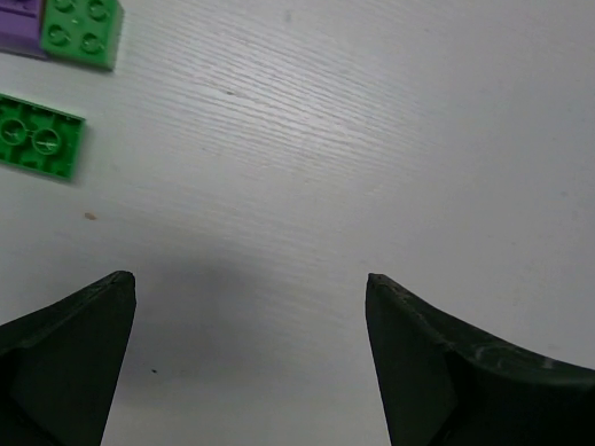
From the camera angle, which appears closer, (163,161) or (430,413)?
(430,413)

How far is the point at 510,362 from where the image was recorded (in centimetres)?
7.7

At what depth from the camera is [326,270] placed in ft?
0.879

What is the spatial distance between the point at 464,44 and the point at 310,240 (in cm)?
14.4

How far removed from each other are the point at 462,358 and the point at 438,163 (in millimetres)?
210

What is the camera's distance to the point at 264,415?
27.2 cm

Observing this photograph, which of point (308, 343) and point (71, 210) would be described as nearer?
point (71, 210)

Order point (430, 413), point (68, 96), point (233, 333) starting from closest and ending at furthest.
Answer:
point (430, 413) < point (68, 96) < point (233, 333)

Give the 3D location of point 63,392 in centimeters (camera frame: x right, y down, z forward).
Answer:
(-5.1, 3.7, 9.4)

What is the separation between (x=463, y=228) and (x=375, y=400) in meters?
0.120

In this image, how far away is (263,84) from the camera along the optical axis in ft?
0.814

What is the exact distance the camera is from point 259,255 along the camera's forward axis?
0.850ft

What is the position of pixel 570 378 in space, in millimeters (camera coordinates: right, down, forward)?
(37, 21, 63)

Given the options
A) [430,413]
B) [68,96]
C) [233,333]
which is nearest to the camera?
[430,413]

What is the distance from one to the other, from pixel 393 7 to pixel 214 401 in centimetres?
25.0

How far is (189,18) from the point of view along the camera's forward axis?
0.775 feet

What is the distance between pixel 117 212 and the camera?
0.791ft

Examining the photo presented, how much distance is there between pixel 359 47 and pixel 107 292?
0.653 ft

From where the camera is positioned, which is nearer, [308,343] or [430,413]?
[430,413]

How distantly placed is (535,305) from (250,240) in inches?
7.46

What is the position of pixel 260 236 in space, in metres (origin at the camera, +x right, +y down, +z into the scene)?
(-0.021, 0.008, 0.258)

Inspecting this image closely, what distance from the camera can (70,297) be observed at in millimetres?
112

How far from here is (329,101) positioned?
25.6 cm
